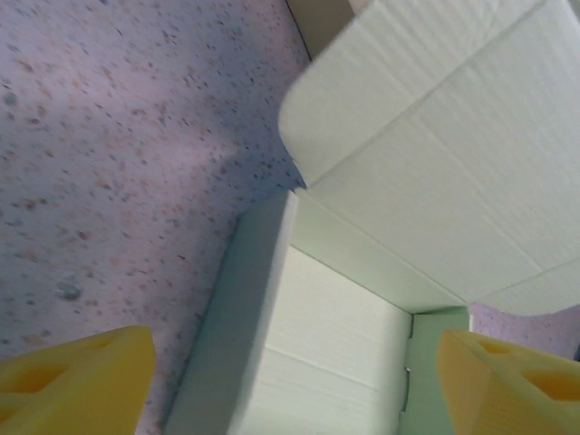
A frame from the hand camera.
dist the lid seen at (x=435, y=154) to the box seen at (x=344, y=335) - 11.9 cm
camera-to-lid seen at (x=435, y=154) distance - 12.8 cm
the box seen at (x=344, y=335) depth - 20.2 cm
depth to point (x=202, y=23) - 18.4 cm
point (x=549, y=76) z-depth - 10.6 cm
point (x=191, y=301) distance from viewpoint - 15.1 cm
point (x=86, y=116) observed depth - 14.0 cm
relative depth point (x=200, y=354) wrt point (x=0, y=322) - 3.0 cm
